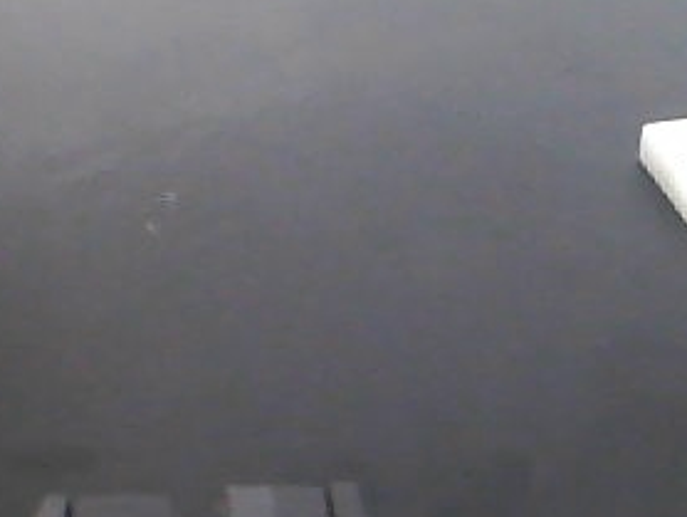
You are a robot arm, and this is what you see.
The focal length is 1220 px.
pixel (33, 124) depth from viewpoint - 49 centimeters
pixel (109, 176) depth from viewpoint - 45 centimeters
pixel (614, 493) depth from viewpoint - 31 centimeters
pixel (495, 367) depth from viewpoint - 35 centimeters
pixel (505, 35) depth from viewpoint - 53 centimeters
pixel (25, 285) depth from viewpoint - 39 centimeters
pixel (631, 38) z distance from camera - 52 centimeters
distance pixel (25, 285) to pixel (614, 493) - 19 centimeters
